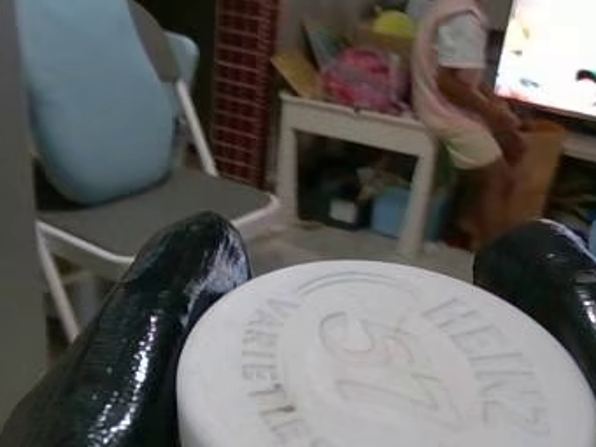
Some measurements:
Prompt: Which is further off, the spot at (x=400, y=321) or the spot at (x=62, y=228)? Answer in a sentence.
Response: Comparing the spot at (x=62, y=228) and the spot at (x=400, y=321), the more distant object is the spot at (x=62, y=228).

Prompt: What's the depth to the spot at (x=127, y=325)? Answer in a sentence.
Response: The range from the camera to the spot at (x=127, y=325) is 7 cm.

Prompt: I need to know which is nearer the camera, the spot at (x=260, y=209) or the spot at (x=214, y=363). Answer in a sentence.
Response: In the depth comparison of the spot at (x=260, y=209) and the spot at (x=214, y=363), the closer one is the spot at (x=214, y=363).

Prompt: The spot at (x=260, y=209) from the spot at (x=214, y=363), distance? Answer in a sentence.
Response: The estimated distance from the spot at (x=214, y=363) to the spot at (x=260, y=209) is 116 cm.

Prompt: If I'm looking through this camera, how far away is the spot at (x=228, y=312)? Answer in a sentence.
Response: Seen from the camera, the spot at (x=228, y=312) lies at a depth of 7 cm.

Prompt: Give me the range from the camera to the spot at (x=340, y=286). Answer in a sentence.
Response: In this image, the depth of the spot at (x=340, y=286) is roughly 7 cm.

